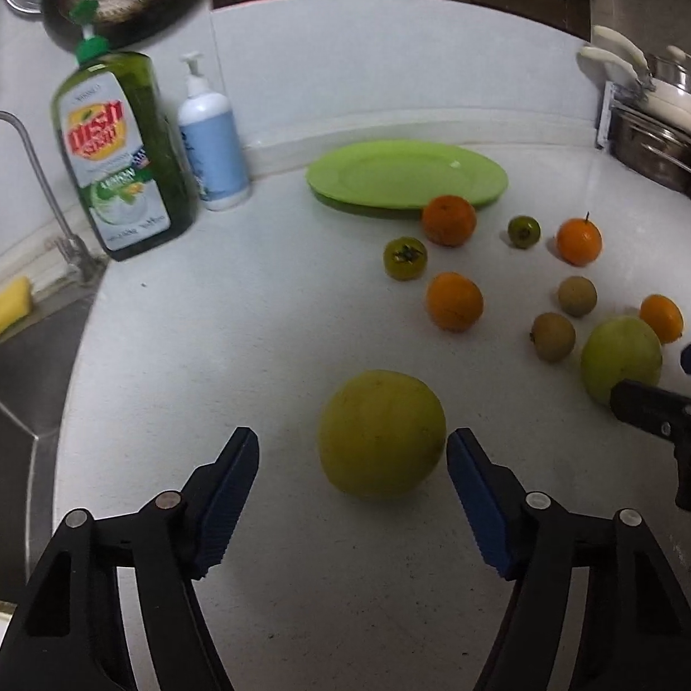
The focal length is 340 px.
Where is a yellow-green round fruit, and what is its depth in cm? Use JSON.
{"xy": [382, 430], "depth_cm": 11.0}
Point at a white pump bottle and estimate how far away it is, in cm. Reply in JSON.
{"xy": [212, 134], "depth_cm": 27.6}
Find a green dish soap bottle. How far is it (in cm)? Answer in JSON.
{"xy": [125, 155], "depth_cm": 22.7}
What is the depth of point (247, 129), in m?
0.361
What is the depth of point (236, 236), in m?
0.299
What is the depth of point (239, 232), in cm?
30.3
